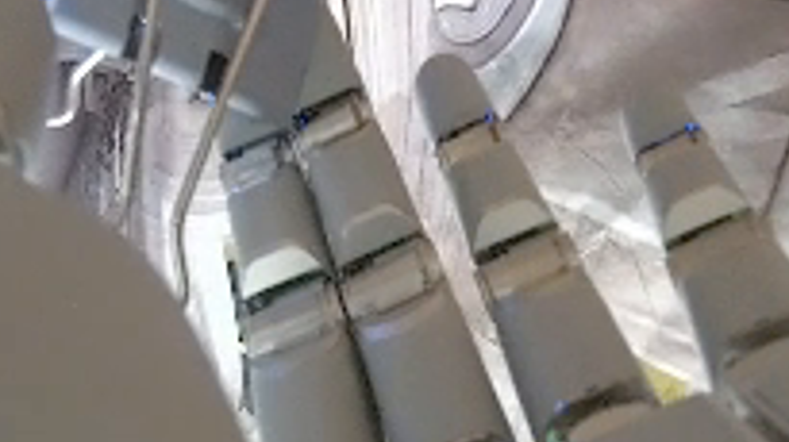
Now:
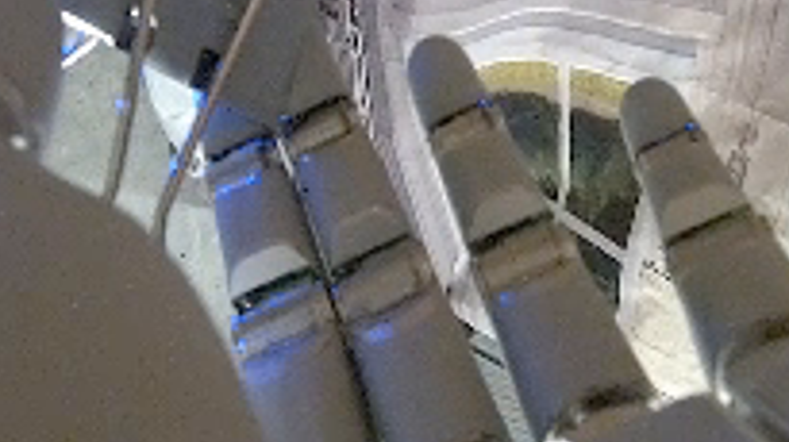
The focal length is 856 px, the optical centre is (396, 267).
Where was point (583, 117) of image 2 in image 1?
hidden
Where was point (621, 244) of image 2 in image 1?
hidden
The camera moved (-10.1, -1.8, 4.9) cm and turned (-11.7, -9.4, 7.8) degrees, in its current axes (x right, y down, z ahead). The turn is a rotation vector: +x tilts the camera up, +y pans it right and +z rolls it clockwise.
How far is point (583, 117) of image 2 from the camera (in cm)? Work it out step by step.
In image 1: hidden, so can't triangulate
Depth ≈ 68.1 cm
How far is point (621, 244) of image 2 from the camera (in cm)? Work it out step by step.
In image 1: hidden, so can't triangulate
Depth ≈ 67.6 cm
